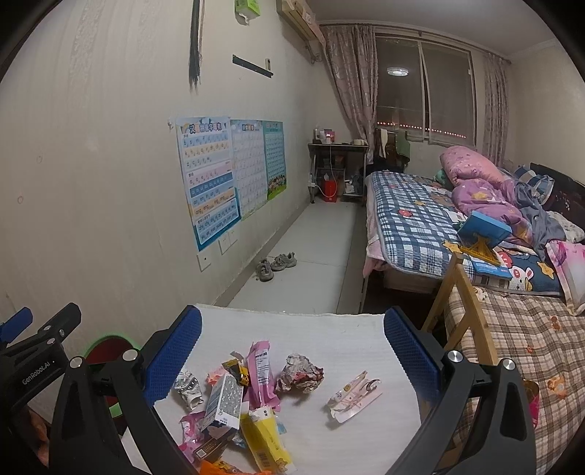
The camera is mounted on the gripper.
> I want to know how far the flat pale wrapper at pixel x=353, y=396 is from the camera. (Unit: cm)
around 32.8 centimetres
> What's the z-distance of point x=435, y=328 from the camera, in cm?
around 68.6 centimetres
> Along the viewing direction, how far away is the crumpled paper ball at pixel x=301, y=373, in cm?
around 33.9 centimetres
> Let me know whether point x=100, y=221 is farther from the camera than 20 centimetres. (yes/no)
yes
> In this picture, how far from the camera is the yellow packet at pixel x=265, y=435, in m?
around 0.222 metres
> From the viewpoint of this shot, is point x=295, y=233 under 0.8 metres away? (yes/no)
no
